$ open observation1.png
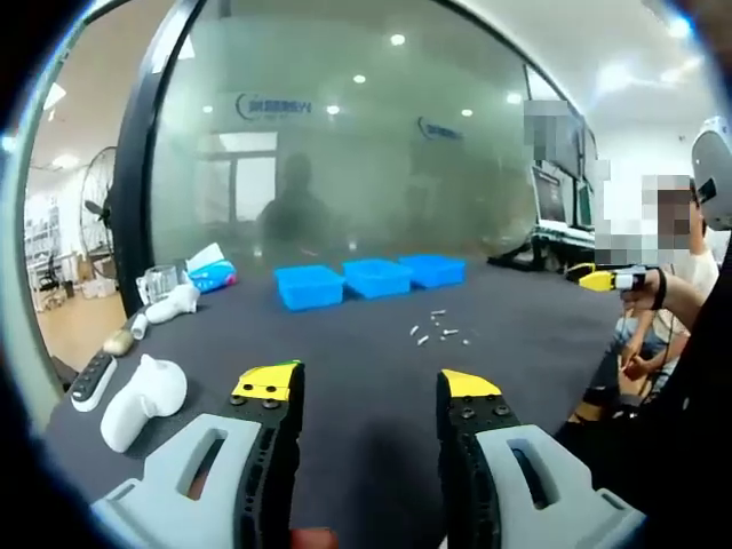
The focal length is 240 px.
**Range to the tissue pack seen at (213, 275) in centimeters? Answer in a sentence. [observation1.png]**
The camera is separated from the tissue pack seen at (213, 275) by 51.5 cm.

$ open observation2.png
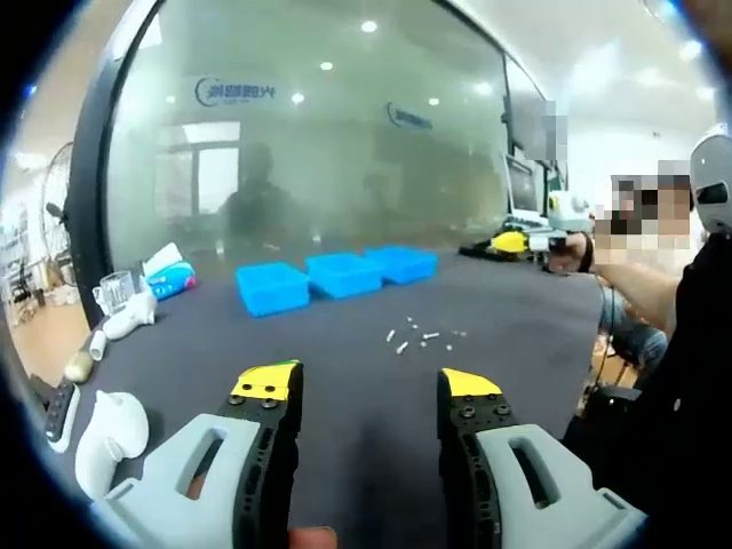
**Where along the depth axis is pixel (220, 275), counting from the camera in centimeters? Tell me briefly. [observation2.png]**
Pixel (220, 275) sits 57.8 cm from the camera.

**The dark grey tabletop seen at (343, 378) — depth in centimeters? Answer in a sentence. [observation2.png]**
From where the picture was taken, the dark grey tabletop seen at (343, 378) is about 24.1 cm away.

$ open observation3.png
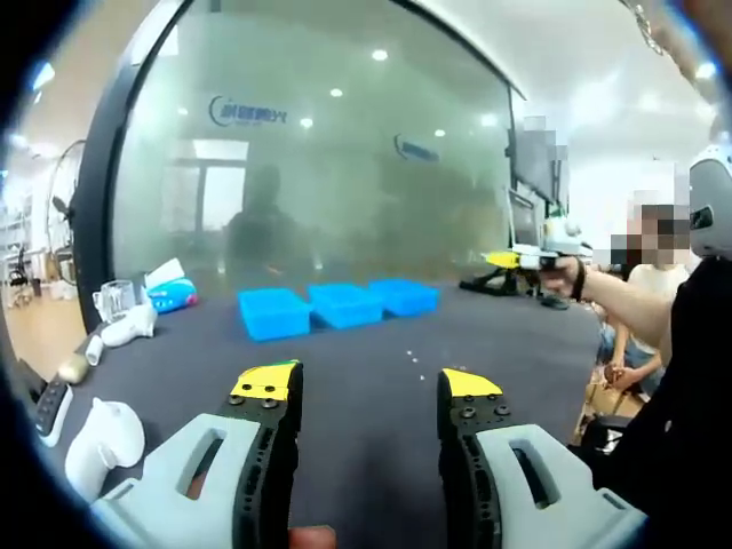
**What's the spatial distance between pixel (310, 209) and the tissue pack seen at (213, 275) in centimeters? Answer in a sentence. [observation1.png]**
From pixel (310, 209) to the tissue pack seen at (213, 275) it is 34.3 cm.

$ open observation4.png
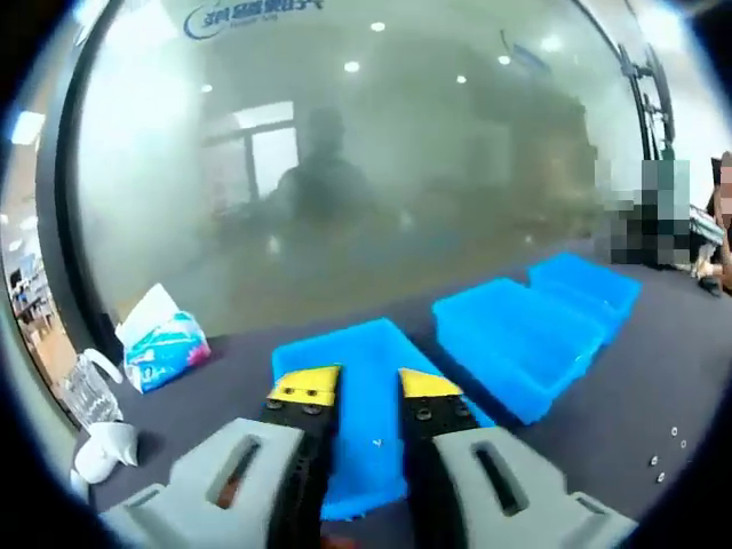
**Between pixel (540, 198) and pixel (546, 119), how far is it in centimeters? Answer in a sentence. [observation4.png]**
A straight line from pixel (546, 119) to pixel (540, 198) would be 21.3 cm long.

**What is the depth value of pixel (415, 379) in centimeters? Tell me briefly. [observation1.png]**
Pixel (415, 379) appears at a camera distance of 24.5 cm.

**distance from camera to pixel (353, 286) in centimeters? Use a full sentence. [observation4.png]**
The distance from the camera to pixel (353, 286) comes out to 37.9 cm.

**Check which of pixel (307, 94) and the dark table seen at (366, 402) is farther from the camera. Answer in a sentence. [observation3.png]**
From the camera's viewpoint, the farther of pixel (307, 94) and the dark table seen at (366, 402) is pixel (307, 94).

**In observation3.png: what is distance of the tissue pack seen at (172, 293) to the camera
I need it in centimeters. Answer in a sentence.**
The distance from the camera to the tissue pack seen at (172, 293) is 40.9 cm.

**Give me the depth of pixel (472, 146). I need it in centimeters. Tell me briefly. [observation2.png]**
Pixel (472, 146) sits 104.1 cm from the camera.

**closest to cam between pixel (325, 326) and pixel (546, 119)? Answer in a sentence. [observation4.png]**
From the camera's viewpoint, the closer of pixel (325, 326) and pixel (546, 119) is pixel (325, 326).

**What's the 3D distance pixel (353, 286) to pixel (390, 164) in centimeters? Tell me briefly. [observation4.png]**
Pixel (353, 286) and pixel (390, 164) sit about 19.5 cm from each other.

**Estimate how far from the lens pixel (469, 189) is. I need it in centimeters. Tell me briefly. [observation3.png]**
In camera coordinates, pixel (469, 189) has a depth of 108.3 cm.

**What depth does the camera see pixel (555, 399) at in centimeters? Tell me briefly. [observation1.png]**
Pixel (555, 399) is at a depth of 17.1 cm.

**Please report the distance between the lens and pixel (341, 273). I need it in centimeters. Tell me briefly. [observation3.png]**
The camera is separated from pixel (341, 273) by 77.6 cm.

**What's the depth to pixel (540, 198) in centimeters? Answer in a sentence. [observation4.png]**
As far as I can tell, pixel (540, 198) is 46.1 cm from the camera.

